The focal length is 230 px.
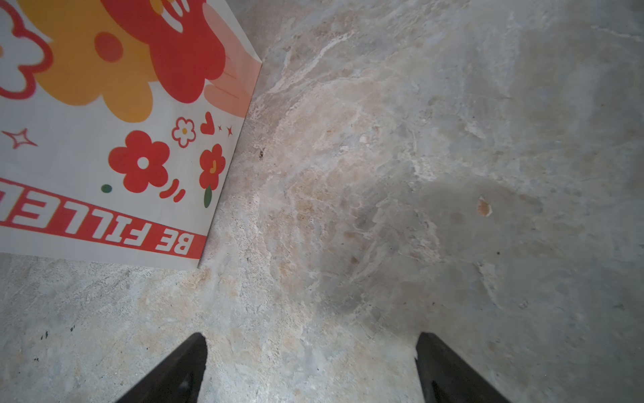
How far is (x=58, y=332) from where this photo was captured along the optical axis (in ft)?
0.845

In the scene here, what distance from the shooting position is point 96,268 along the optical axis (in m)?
0.258

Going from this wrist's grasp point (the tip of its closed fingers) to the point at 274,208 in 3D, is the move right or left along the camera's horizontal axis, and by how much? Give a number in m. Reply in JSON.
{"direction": "left", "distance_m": 0.030}

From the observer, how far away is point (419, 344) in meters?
0.086

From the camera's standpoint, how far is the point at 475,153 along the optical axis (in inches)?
5.92

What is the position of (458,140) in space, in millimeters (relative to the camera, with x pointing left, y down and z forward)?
(-103, -50, 156)

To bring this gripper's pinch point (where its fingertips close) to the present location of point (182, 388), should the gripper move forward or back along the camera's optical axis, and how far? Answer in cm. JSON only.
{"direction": "back", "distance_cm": 1.8}

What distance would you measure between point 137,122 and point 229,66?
9.4 cm

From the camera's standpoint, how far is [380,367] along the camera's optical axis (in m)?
0.142

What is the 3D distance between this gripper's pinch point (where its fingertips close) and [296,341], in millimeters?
78

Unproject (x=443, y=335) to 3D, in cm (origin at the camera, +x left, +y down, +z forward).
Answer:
(-8.0, 6.6, 13.5)

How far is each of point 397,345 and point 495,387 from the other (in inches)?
2.02

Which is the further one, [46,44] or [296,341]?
[296,341]

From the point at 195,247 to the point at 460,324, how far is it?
0.673 feet

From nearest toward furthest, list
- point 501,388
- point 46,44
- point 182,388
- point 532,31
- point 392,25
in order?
1. point 182,388
2. point 46,44
3. point 501,388
4. point 532,31
5. point 392,25

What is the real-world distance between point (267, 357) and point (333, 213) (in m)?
0.112

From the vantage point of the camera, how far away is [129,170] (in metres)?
0.140

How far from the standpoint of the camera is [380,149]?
17.4 cm

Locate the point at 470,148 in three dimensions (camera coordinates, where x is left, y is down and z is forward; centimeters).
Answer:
(-10.8, -4.3, 15.2)

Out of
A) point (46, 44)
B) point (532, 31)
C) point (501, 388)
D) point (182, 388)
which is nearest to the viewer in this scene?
point (182, 388)

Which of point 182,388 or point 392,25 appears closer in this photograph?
point 182,388

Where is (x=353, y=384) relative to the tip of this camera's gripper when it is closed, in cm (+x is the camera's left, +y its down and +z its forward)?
(-2.9, 5.0, 5.1)

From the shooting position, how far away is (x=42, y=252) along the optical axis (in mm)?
115

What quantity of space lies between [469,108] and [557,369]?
0.494 ft

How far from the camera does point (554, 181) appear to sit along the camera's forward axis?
0.133 meters

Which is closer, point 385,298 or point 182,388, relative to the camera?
point 182,388

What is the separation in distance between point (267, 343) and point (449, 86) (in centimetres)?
22.4
